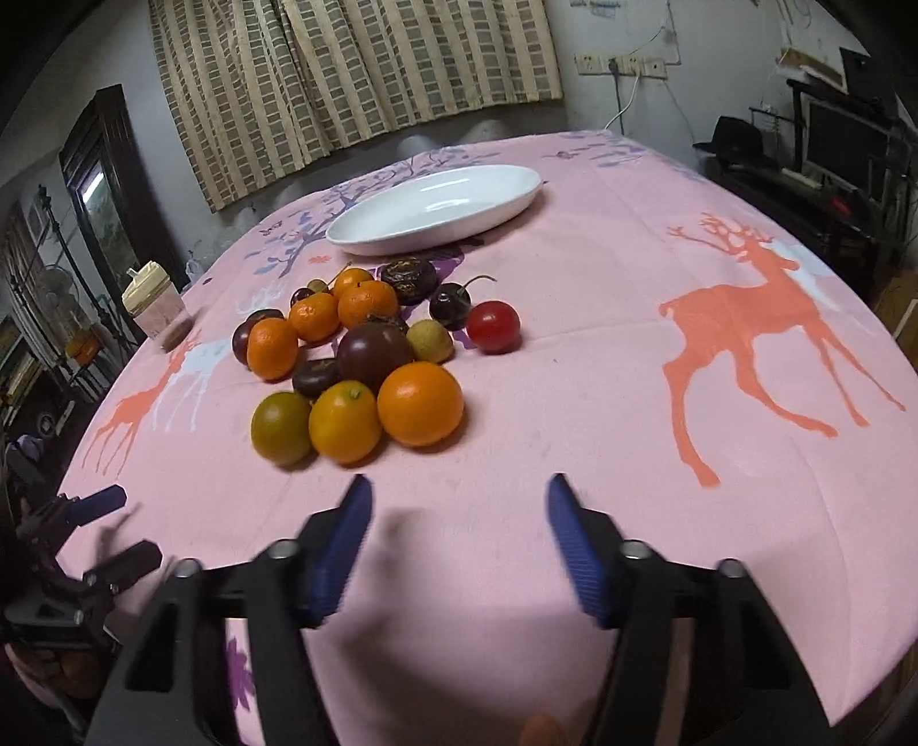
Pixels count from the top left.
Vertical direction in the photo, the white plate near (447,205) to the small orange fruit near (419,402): down.
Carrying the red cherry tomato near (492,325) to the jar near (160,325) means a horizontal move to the left in the frame.
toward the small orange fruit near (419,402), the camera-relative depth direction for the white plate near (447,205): closer
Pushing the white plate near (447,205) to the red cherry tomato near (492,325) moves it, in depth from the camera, closer
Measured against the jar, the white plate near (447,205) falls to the right in the image.
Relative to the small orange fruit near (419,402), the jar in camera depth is farther.
